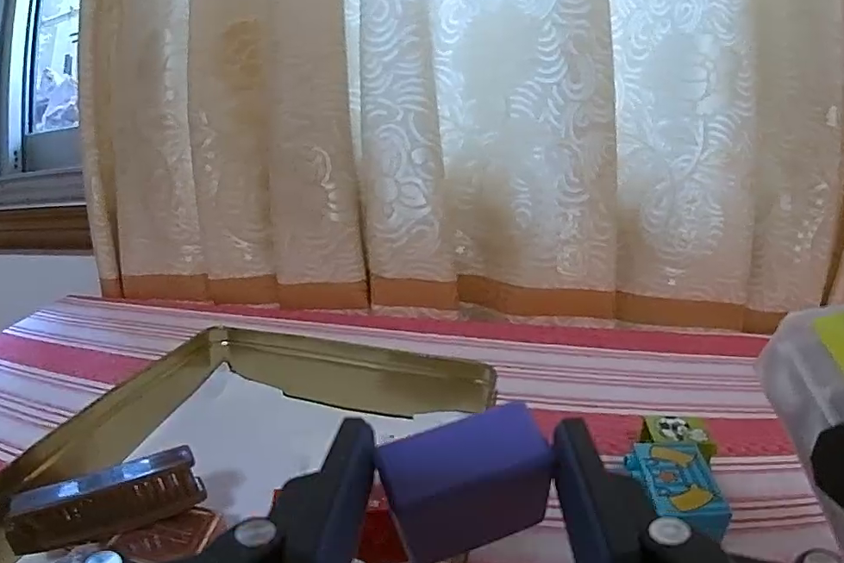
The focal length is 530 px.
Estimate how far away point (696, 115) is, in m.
0.45
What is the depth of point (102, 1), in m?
0.41
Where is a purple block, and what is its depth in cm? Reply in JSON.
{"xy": [469, 482], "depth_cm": 10.8}
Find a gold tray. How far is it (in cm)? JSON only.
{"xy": [86, 439], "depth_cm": 21.5}
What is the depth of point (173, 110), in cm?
44.8
